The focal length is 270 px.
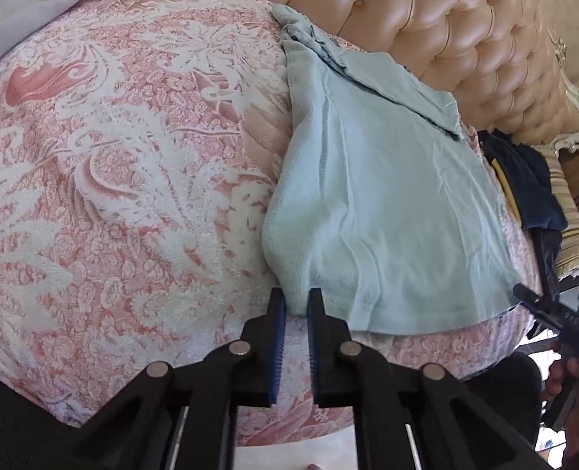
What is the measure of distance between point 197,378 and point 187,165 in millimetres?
110

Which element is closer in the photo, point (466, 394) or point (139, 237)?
point (466, 394)

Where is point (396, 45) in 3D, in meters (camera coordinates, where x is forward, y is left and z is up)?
(0.492, -0.255, 0.457)

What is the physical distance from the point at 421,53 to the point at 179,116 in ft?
2.150

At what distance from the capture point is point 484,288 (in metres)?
0.228

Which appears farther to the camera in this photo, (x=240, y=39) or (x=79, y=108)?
(x=240, y=39)

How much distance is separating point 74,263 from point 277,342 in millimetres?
94

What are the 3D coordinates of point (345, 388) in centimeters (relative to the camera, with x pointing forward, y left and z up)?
(6.8, -1.6, -4.5)

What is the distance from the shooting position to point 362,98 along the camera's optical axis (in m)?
0.277

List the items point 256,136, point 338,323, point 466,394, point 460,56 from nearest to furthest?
point 466,394, point 338,323, point 256,136, point 460,56

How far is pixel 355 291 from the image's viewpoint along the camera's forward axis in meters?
0.157

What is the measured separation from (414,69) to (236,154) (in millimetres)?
654

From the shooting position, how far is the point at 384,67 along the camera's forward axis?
0.335 m

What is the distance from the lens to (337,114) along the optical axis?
0.738 feet

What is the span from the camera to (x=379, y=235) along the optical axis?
19.7 cm

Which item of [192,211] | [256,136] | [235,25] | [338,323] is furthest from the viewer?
[235,25]

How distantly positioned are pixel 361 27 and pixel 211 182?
0.569m

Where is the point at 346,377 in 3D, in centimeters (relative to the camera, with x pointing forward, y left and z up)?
(7.2, -1.7, -4.3)

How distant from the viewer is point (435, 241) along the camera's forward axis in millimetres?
226

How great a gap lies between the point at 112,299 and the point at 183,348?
0.038 metres

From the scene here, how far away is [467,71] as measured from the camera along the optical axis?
1.712ft

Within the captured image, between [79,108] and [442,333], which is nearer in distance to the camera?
[79,108]

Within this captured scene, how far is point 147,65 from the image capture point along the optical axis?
14.6cm
